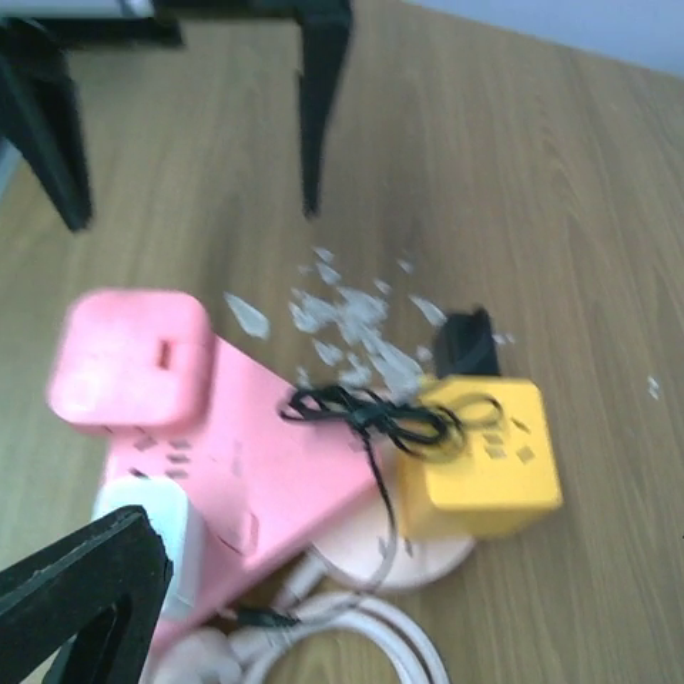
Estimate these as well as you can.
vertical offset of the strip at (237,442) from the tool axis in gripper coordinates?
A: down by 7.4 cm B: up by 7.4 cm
A: down by 7.4 cm
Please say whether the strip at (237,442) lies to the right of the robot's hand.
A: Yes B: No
B: No
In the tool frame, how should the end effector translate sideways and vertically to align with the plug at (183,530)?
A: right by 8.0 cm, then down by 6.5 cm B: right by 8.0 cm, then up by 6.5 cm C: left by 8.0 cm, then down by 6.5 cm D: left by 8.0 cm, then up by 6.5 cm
C: left by 8.0 cm, then down by 6.5 cm
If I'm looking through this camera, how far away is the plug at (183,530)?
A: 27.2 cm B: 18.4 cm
B: 18.4 cm
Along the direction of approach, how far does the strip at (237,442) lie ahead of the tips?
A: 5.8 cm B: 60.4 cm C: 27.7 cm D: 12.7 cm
D: 12.7 cm
